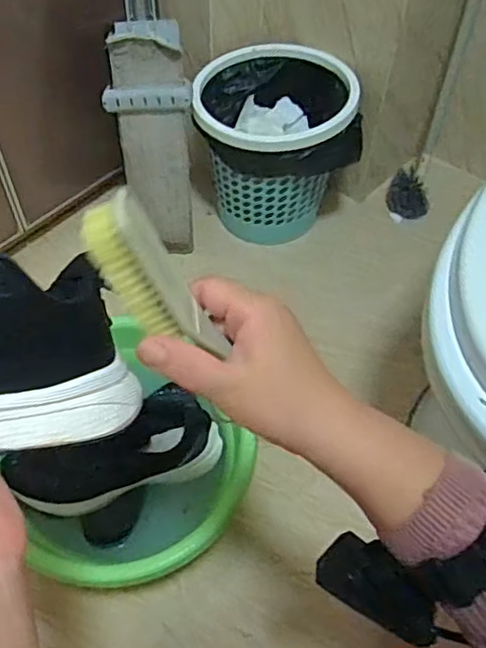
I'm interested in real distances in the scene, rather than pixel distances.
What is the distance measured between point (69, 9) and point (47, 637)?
951 millimetres

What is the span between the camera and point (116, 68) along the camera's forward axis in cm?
89.4

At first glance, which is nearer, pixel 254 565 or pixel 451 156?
pixel 254 565

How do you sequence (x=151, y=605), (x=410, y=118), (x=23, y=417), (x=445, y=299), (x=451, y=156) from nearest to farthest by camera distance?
(x=23, y=417)
(x=445, y=299)
(x=151, y=605)
(x=410, y=118)
(x=451, y=156)

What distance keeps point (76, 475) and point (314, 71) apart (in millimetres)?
753

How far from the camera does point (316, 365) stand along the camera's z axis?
35.7cm

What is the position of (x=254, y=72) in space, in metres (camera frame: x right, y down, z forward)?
(0.017, -0.439, 1.025)

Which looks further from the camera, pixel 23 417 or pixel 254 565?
pixel 254 565

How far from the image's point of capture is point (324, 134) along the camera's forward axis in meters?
0.938

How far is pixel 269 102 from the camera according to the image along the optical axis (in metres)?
1.071

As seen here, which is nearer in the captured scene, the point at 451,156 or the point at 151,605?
the point at 151,605

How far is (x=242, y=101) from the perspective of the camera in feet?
3.455

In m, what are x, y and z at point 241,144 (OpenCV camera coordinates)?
(-0.005, -0.284, 0.929)

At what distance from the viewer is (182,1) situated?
998 millimetres

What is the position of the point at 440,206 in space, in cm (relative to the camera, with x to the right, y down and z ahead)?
(34.9, -21.5, 111.8)

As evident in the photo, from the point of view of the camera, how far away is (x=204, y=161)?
110.1cm

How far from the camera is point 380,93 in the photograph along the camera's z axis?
1.008 meters

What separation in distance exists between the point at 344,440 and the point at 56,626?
0.635 metres

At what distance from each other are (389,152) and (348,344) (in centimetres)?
36.4

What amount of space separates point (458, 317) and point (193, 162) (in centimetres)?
68.2

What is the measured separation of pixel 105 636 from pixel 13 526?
1.739ft

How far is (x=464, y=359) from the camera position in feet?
1.780

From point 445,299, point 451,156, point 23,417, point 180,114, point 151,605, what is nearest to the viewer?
point 23,417
